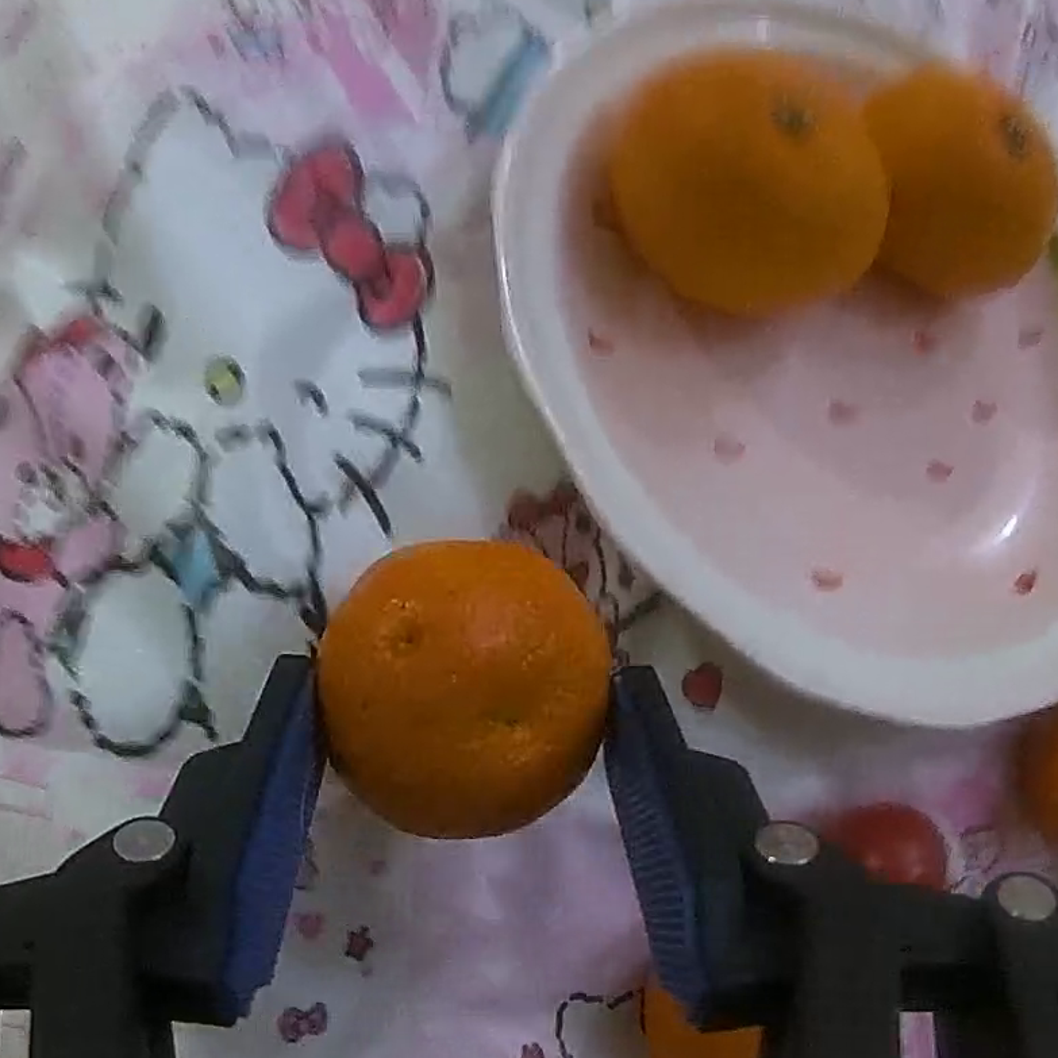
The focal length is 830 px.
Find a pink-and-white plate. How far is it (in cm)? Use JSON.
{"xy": [903, 500], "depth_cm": 18.2}
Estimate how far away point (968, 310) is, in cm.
20.1
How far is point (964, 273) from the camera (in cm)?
17.6
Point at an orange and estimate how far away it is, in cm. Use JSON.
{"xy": [460, 670], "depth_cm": 10.5}
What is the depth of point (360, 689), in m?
0.11
